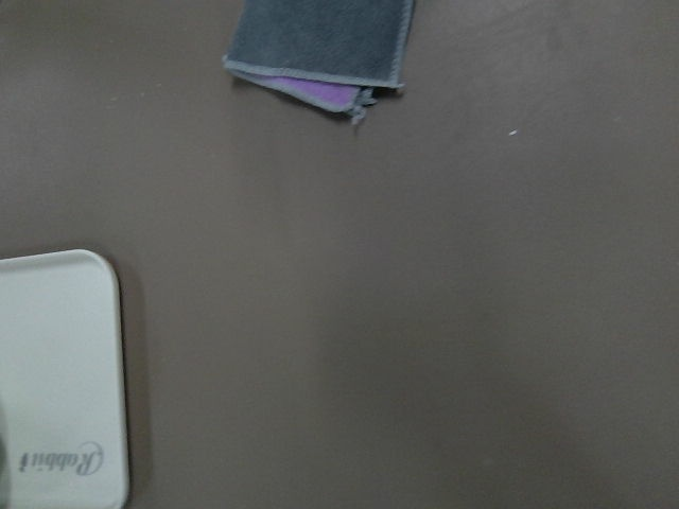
Depth estimate for pixel (104, 418), please. [millimetres] -> 395mm
distance camera pixel (415, 291)
[millimetres] -> 335mm
Please tell me whether pixel (396, 188) or pixel (34, 15) is farther from the camera. -> pixel (34, 15)
Determine the distance from pixel (415, 291) to pixel (292, 59). [millimetres] -> 188mm
Give me the depth of pixel (451, 249). [millimetres] -> 330mm
Where along the depth axis is pixel (292, 59), counting from the camera? [millimetres] -> 356mm
Give me the depth of pixel (376, 275). [millimetres] -> 343mm
